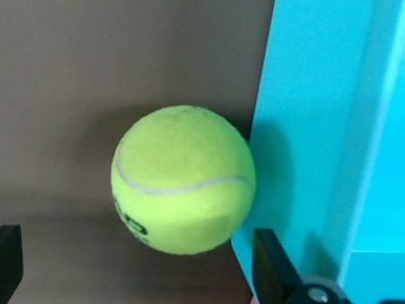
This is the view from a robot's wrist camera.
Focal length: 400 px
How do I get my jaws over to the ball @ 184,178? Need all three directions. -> You'd move 1 inch right, 1 inch up and 0 inches back.
